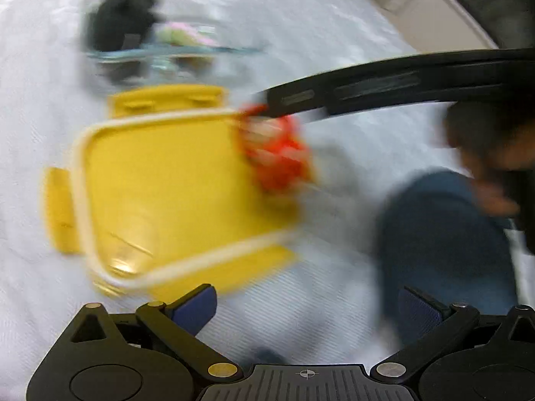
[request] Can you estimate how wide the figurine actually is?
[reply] 50 mm
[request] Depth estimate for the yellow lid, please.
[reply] 201 mm
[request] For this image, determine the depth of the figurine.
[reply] 217 mm
